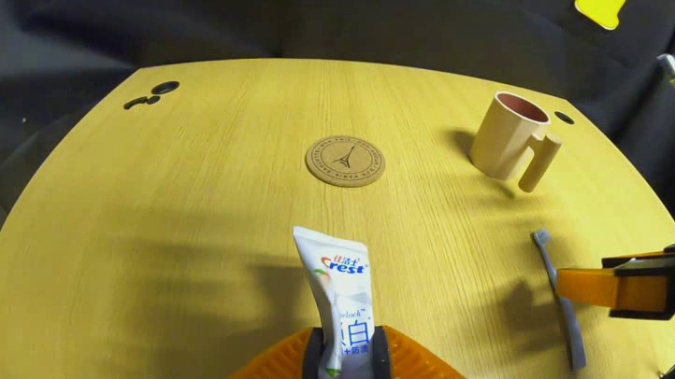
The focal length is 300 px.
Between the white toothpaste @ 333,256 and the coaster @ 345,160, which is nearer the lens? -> The white toothpaste.
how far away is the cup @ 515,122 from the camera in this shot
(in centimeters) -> 27.8 centimeters.
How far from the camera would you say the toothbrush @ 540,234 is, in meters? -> 0.280 meters.
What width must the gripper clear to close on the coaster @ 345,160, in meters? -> 0.086 meters.
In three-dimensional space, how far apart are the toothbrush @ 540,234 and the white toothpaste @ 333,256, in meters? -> 0.257 meters.
